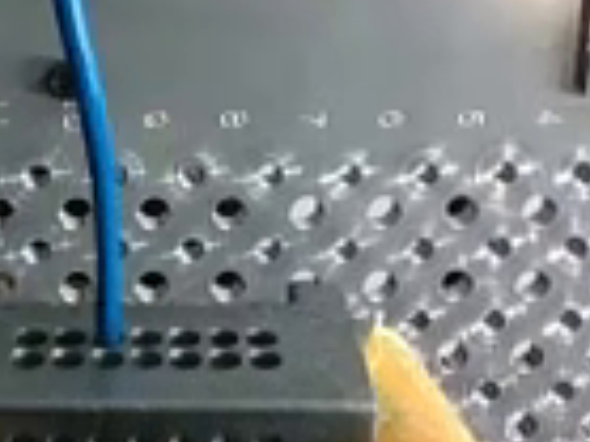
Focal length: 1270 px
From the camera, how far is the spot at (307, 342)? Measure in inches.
4.8 in
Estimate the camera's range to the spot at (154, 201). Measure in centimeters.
33.0 cm
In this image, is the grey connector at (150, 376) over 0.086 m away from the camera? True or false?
true
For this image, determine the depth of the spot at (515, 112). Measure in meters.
0.333 m
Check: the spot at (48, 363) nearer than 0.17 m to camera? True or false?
true
